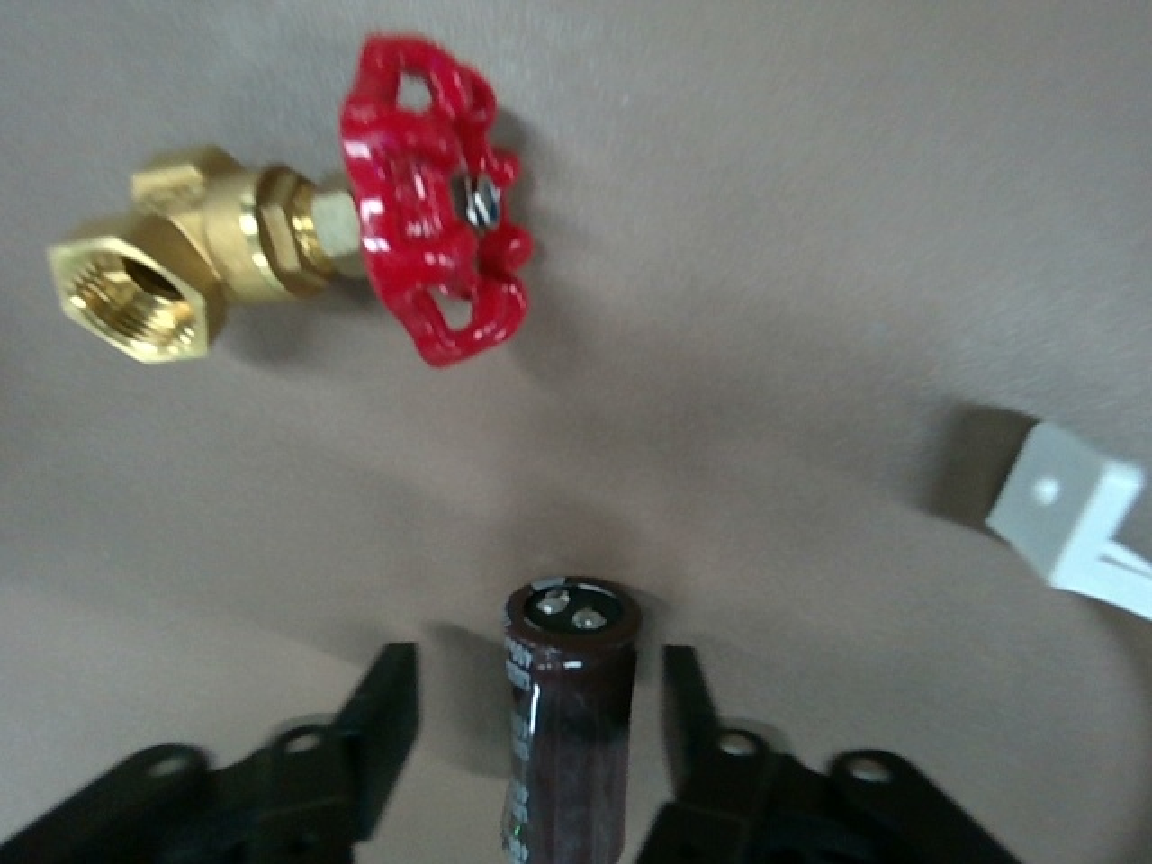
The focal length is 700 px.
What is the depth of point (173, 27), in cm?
13.3
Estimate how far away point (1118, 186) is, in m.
0.131
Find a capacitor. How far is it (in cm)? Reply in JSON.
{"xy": [567, 711], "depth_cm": 13.6}
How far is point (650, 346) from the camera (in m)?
0.145
